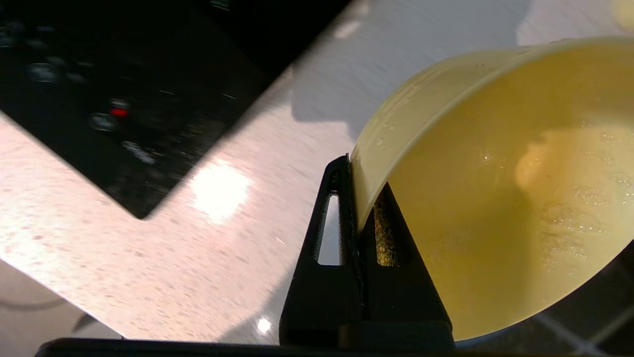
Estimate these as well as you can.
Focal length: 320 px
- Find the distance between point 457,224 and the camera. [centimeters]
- 17.0 centimeters
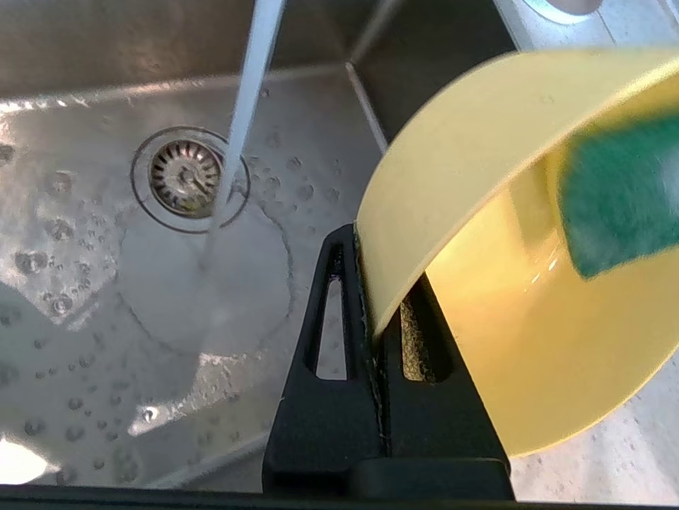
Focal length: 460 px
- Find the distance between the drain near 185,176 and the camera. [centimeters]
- 46.9 centimeters
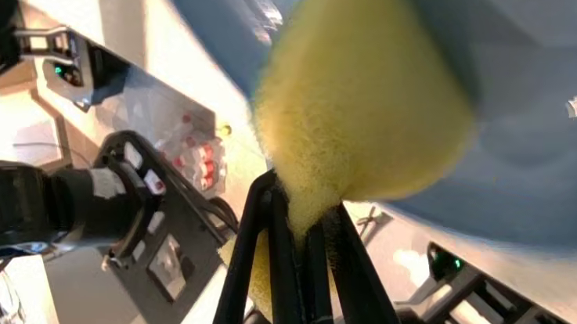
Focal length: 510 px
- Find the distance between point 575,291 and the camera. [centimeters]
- 23.2 centimeters
